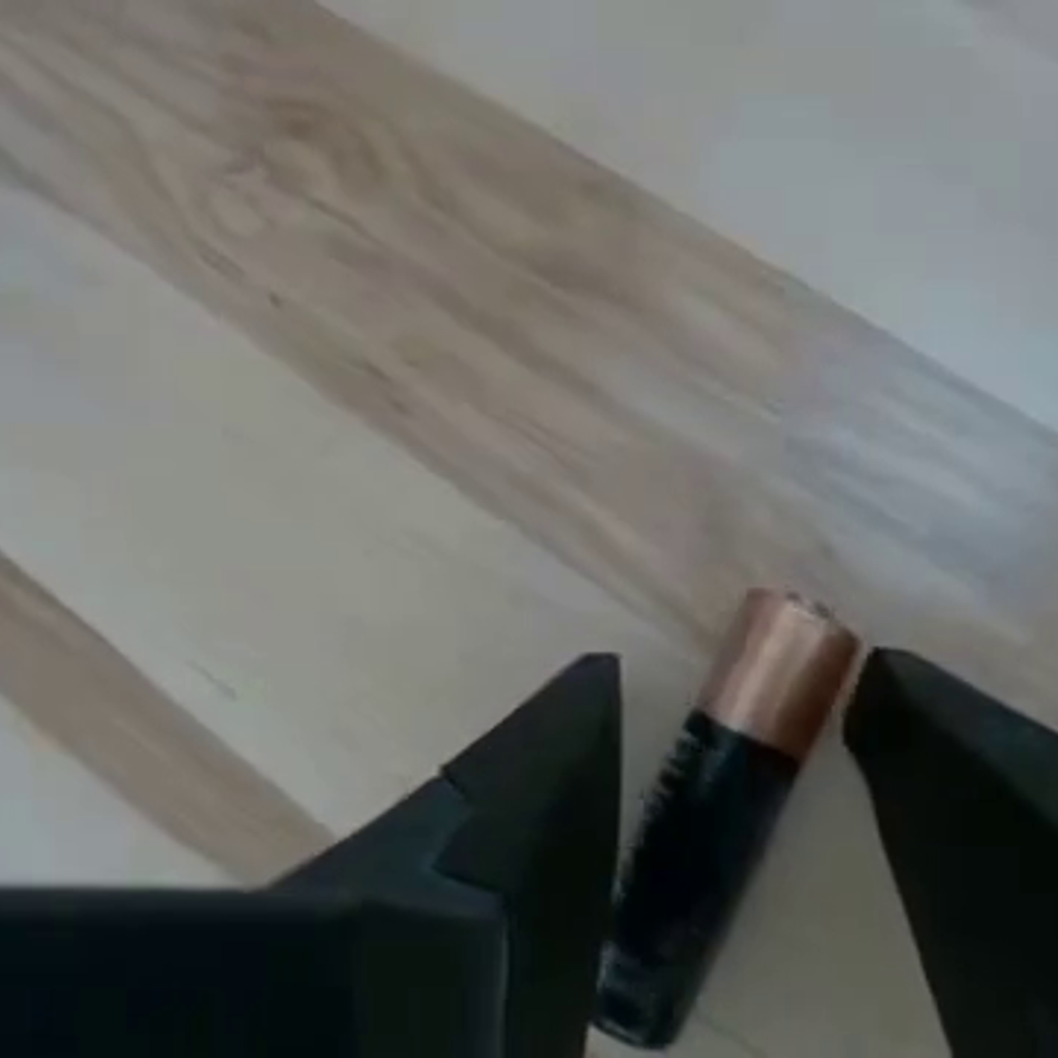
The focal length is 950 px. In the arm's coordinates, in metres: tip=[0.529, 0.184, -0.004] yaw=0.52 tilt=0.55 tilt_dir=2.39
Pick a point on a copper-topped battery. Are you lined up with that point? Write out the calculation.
Copper-topped battery: pixel (792, 650)
Where the gripper would land: (748, 693)
Offset right in the picture ≈ 0.006 m
Offset up in the picture ≈ 0.005 m
Picture right, in the arm's axes = (cos(yaw), sin(yaw)) = (cos(0.52), sin(0.52)) = (0.868, 0.497)
Picture up, in the arm's axes = (-sin(yaw), cos(yaw)) = (-0.497, 0.868)
Move = offset right * picture right + offset up * picture up = 0.006 * (0.868, 0.497) + 0.005 * (-0.497, 0.868) = (0.003, 0.007) m
New position = tip + move = (0.529, 0.184) + (0.003, 0.007) = (0.532, 0.191) m
Length of the move = sqrt(0.003^2 + 0.007^2) = 0.008 m
Lined up (within 0.02 m)? 0.008 < 0.02, so yes
